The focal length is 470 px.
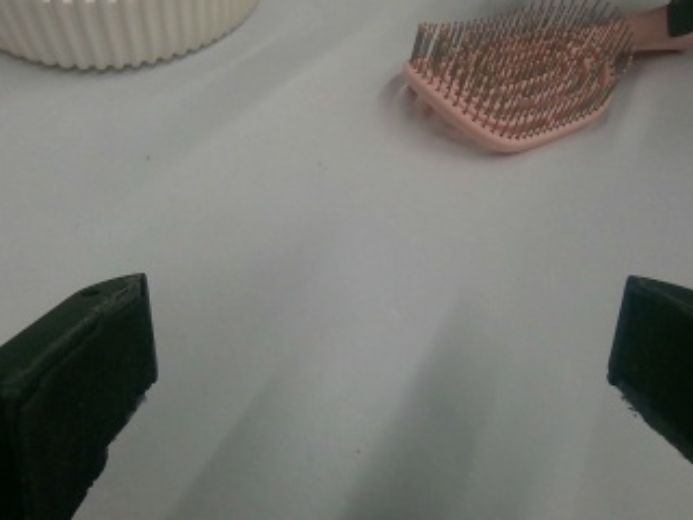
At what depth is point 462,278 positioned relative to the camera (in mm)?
170

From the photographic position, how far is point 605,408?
0.483ft

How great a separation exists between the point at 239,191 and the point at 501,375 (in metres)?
0.113

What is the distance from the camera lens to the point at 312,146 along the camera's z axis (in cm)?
20.0

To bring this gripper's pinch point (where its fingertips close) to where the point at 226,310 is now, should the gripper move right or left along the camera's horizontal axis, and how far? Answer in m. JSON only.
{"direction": "left", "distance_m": 0.046}

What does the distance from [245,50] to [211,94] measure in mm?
40

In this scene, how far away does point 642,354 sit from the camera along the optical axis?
79mm

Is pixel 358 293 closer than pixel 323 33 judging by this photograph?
Yes

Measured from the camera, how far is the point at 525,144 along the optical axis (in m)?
0.214

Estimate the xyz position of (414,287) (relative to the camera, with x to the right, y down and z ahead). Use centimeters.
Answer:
(2.4, 0.9, 16.4)

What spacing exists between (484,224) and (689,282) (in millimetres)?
84

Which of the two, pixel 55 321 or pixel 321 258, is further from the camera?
pixel 321 258

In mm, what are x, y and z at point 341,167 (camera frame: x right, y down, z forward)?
(-2, -38, 195)

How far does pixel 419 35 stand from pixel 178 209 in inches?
6.36

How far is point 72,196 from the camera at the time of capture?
16.6 centimetres

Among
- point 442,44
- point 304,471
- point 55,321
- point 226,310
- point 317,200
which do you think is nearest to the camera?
point 55,321

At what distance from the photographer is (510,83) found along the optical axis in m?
0.229

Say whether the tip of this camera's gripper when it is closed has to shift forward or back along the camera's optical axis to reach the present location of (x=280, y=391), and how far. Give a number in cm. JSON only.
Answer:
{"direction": "forward", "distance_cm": 2.2}

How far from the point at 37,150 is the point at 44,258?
0.053 meters

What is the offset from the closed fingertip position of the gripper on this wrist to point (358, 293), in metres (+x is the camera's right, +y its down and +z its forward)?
(-0.004, 0.004, 0.046)

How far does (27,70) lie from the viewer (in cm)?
20.1

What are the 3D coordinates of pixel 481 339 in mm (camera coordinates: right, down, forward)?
(45, 26, 156)

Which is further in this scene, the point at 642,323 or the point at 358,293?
the point at 358,293

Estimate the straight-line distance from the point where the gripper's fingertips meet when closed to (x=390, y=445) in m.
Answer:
0.048

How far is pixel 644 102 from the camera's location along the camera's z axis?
26.3cm

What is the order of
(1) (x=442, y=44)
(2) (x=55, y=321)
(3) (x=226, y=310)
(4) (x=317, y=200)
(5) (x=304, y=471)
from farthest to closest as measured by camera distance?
(1) (x=442, y=44)
(4) (x=317, y=200)
(3) (x=226, y=310)
(5) (x=304, y=471)
(2) (x=55, y=321)

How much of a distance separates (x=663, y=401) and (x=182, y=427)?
0.359ft
